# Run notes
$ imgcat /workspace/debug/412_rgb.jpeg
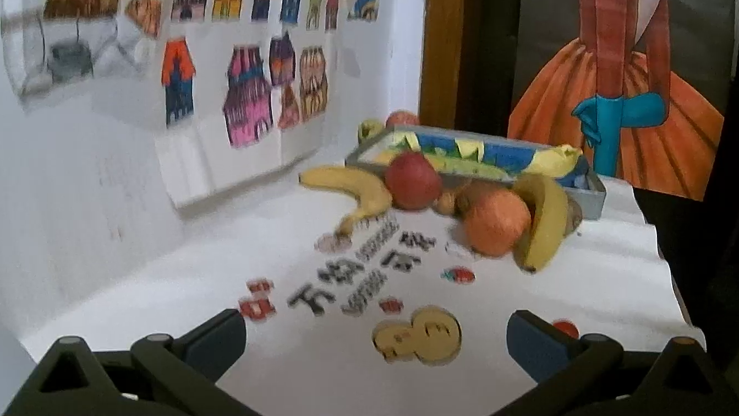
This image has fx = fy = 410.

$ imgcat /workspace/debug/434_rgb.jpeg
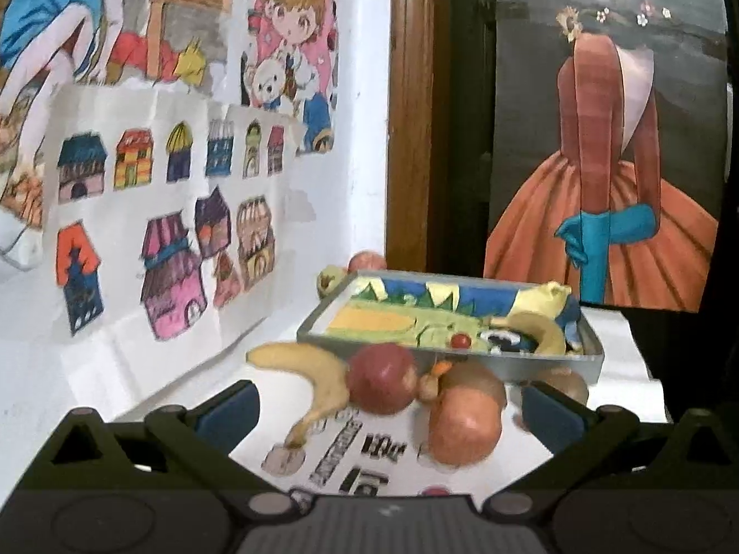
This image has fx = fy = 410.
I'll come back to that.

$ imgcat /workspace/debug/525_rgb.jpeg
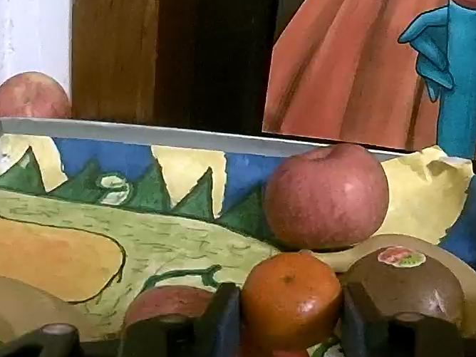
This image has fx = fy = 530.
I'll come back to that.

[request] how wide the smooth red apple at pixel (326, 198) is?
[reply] Approx. 7.3 cm
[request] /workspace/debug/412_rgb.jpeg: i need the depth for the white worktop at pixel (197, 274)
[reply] Approx. 33.4 cm
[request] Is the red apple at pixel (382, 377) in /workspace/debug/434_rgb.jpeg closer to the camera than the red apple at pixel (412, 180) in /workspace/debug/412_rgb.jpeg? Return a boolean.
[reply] True
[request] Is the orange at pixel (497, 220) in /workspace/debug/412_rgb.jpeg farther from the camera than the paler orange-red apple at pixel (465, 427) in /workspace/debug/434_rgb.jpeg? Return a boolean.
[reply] True
